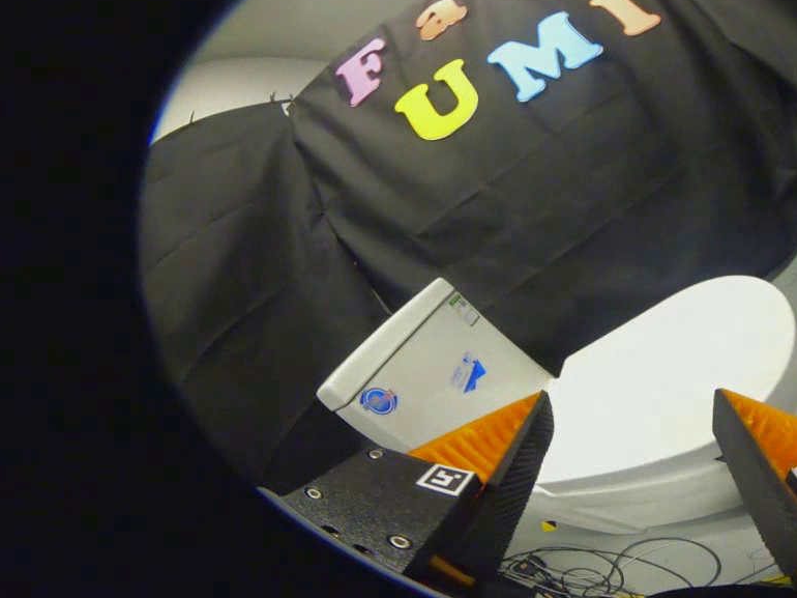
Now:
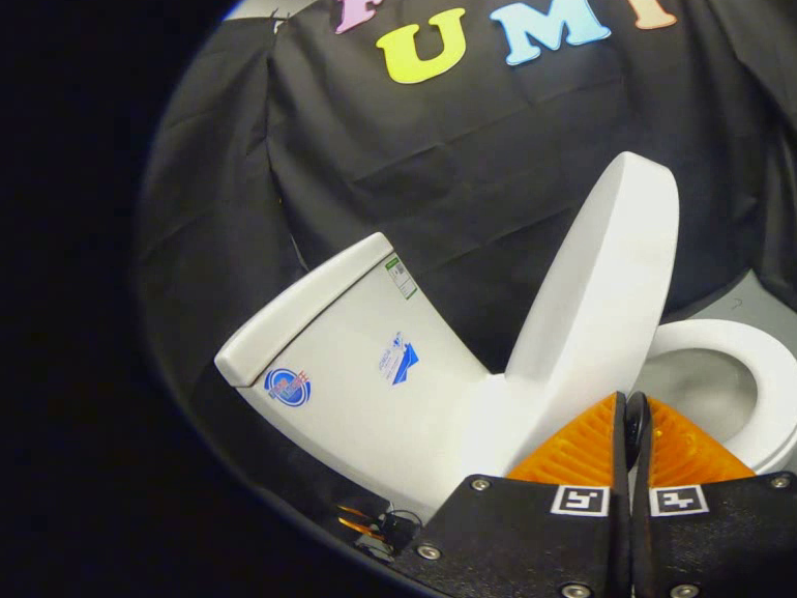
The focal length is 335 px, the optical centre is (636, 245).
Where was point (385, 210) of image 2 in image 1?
[450, 254]
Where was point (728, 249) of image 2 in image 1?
[778, 226]
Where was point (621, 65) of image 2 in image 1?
[624, 76]
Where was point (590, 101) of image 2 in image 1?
[605, 116]
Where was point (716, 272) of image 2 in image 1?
[775, 252]
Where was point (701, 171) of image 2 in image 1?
[725, 158]
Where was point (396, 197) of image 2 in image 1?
[458, 241]
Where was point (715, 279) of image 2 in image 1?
[770, 259]
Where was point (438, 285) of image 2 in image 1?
[508, 309]
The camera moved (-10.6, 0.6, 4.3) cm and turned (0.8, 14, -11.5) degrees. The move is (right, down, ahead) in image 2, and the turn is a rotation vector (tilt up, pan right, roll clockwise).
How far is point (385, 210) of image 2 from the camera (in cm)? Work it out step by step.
Match in image 1: (450, 254)
Lens distortion: too large to triangulate
Estimated depth ~ 83.7 cm
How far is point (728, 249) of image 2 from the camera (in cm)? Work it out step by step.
Match in image 1: (778, 226)
Lens distortion: too large to triangulate
Estimated depth ~ 134.7 cm
